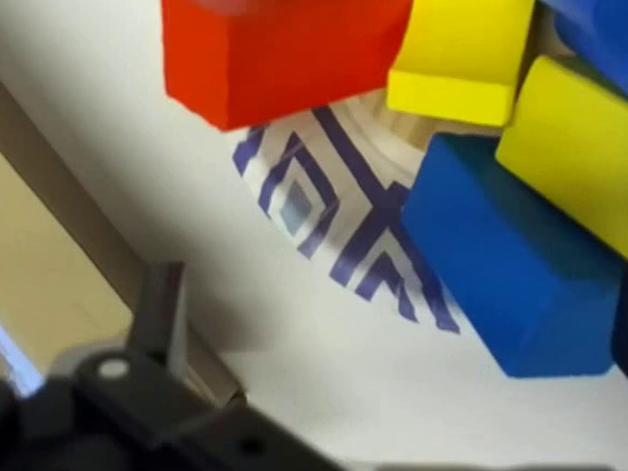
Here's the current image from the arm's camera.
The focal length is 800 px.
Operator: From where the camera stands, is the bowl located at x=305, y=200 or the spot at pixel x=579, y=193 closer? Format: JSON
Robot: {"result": "spot at pixel x=579, y=193"}
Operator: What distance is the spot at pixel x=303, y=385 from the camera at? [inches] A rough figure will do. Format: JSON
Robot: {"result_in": 12}
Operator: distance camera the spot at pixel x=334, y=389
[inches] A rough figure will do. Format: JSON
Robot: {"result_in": 12}
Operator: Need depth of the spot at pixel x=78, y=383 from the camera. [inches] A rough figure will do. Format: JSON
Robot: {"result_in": 4}
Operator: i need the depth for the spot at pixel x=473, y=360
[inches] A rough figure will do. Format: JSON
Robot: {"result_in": 11}
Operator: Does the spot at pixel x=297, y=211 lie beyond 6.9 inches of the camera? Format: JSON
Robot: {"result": true}
